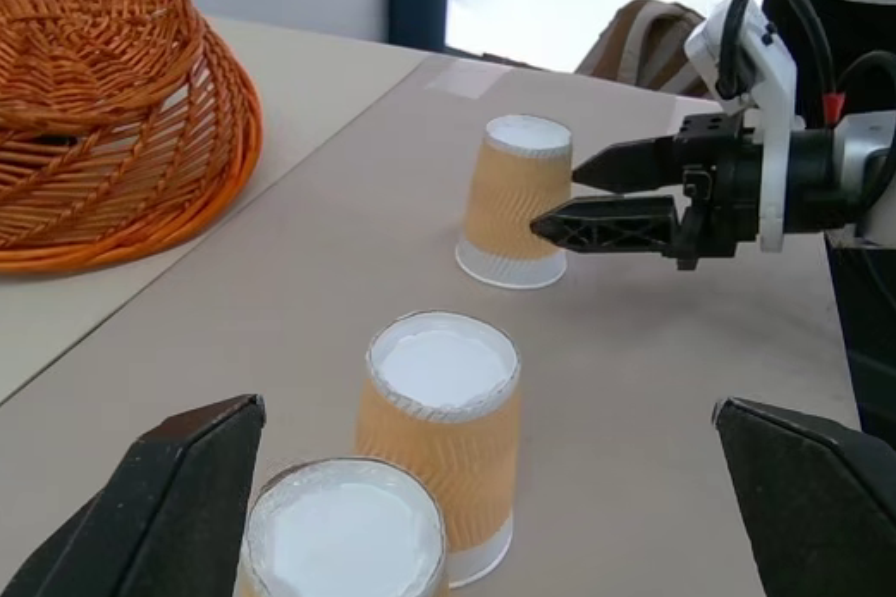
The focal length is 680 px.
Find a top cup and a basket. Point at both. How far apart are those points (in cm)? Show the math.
Top cup: at (525, 159), depth ≈ 36.0 cm
Basket: at (71, 121), depth ≈ 34.6 cm
Gap in the image plane ≈ 23.7 cm
Depth gap = 36.0 - 34.6 = 1.4 cm
Straight-line distance = sqrt(gap in the image plane^2 + depth gap^2) = sqrt(23.7^2 + 1.4^2) = 23.7 cm
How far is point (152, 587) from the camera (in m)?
0.065
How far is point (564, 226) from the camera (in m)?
0.345
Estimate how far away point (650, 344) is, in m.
0.365
